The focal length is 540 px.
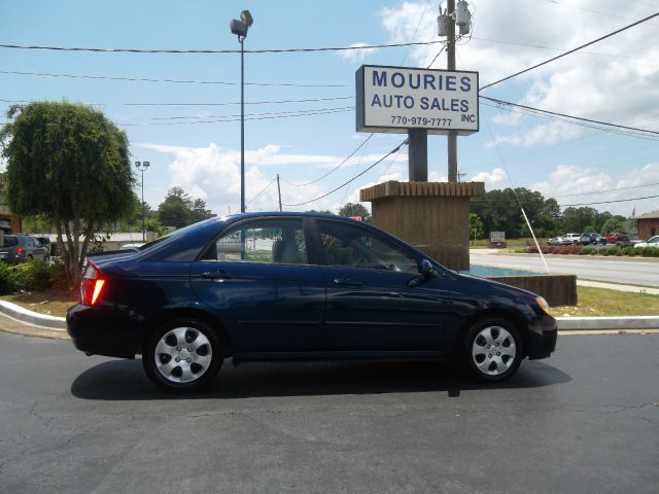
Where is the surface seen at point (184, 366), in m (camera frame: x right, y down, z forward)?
(-1.24, 1.03, 4.61)

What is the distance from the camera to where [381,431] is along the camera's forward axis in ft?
12.6

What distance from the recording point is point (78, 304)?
475cm

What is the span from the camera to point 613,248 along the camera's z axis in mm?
36219

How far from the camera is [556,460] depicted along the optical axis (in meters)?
3.42

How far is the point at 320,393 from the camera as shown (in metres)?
4.76

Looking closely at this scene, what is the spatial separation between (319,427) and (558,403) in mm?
2125

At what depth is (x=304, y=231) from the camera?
4.97m

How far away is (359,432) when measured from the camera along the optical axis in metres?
3.82

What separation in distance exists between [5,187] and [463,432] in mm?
10000

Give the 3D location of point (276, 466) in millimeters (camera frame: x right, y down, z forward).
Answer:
(-321, 1332, 3258)

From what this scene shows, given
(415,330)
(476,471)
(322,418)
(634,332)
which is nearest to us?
(476,471)

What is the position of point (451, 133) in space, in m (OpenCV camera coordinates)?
(2.44, -2.27, 10.75)

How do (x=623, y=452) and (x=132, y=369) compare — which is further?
(x=132, y=369)

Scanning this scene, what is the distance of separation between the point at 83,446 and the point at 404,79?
340 inches

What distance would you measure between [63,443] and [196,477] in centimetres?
112

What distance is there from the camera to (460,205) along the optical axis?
10.2m

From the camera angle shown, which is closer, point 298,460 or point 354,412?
point 298,460

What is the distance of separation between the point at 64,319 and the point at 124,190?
3.72 metres

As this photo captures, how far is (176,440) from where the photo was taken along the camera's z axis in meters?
3.64

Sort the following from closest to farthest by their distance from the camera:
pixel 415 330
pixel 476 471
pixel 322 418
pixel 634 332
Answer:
1. pixel 476 471
2. pixel 322 418
3. pixel 415 330
4. pixel 634 332

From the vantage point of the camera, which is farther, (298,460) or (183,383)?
(183,383)

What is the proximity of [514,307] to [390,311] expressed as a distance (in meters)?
1.21
